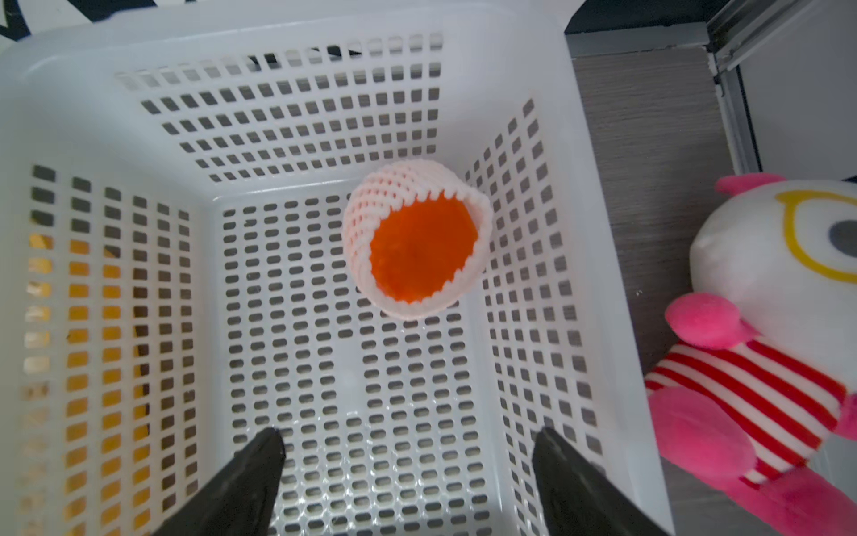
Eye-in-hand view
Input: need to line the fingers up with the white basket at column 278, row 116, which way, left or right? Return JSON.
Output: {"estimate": "left"}
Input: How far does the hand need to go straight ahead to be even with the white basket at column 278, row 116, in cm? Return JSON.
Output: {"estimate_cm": 13.5}
